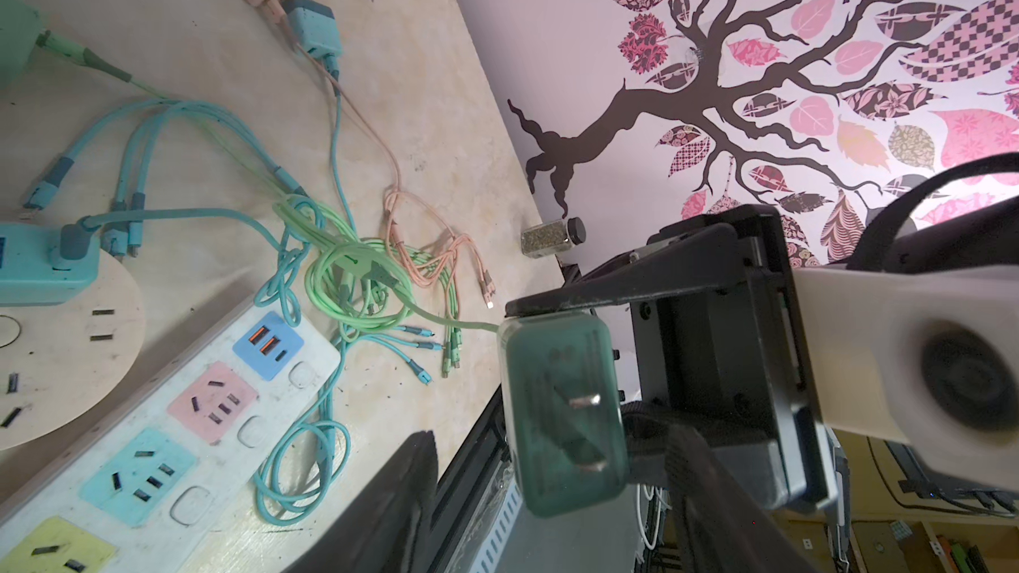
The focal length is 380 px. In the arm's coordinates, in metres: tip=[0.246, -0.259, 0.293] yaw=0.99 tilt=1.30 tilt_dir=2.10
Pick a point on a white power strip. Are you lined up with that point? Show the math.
White power strip: pixel (148, 442)
Where the gripper would land if lowered vertically: (546, 454)
Gap right in the picture ≈ -0.009 m
Gap up in the picture ≈ 0.017 m
Picture right, in the arm's axes = (cos(yaw), sin(yaw)) = (cos(0.99), sin(0.99)) = (0.549, 0.836)
Picture up, in the arm's axes = (-sin(yaw), cos(yaw)) = (-0.836, 0.549)
Move = gap right × picture right + gap up × picture up = -0.009 × (0.549, 0.836) + 0.017 × (-0.836, 0.549) = (-0.019, 0.002) m
Goal = tip + move = (0.246, -0.259) + (-0.019, 0.002) = (0.227, -0.257) m
Distance to move = √((-0.019)² + 0.002²) = 0.019 m
Lined up (within 0.02 m)? 0.019 < 0.02, so yes
